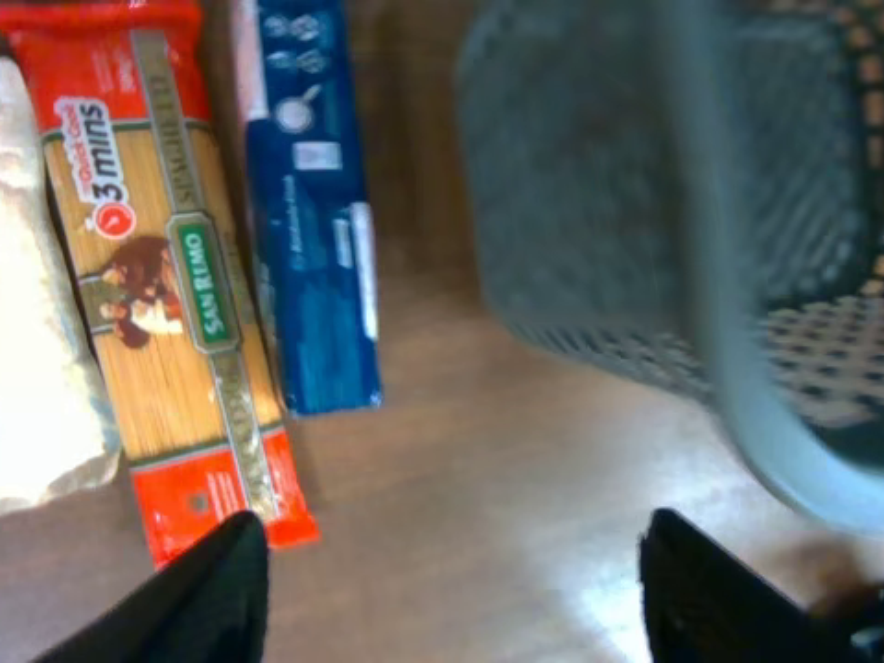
Judging by the picture, is the gripper right of the spaghetti pack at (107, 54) or left of it?

Right.

If the fingertips moved straight toward the blue box at (312, 210) and could travel 0.6m, would they reach it? Return a boolean.

True

In this photo, would you say the spaghetti pack is down or up from the blue box at (312, 210)?

Up.

